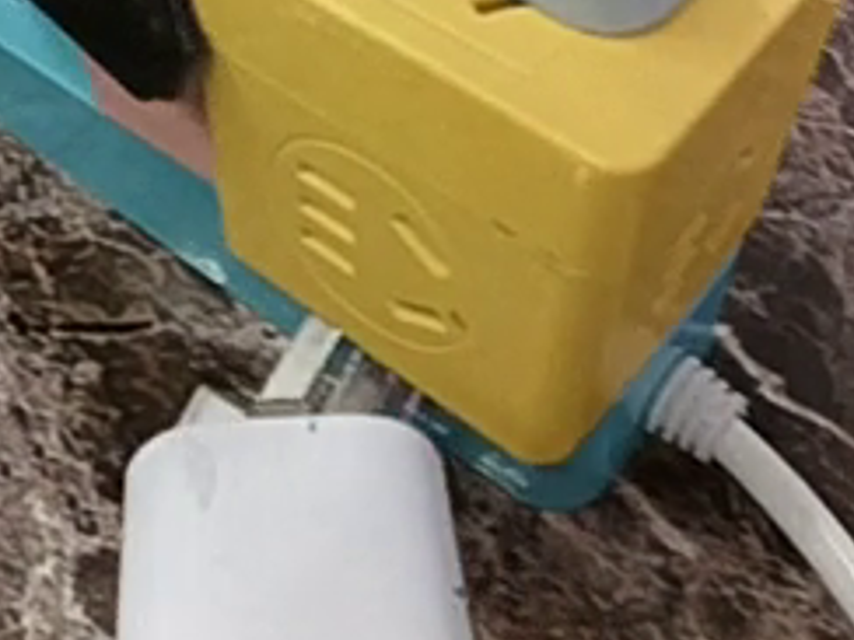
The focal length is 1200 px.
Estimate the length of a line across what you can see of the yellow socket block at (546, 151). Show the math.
Actual size: about 6.8 cm
Edges: (214, 136), (777, 163)
Size in pixels = sqrt((777 - 214)^2 + (163 - 136)^2) = 564 px
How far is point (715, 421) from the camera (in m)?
0.167
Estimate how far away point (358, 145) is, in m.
0.126
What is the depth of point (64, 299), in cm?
21.1
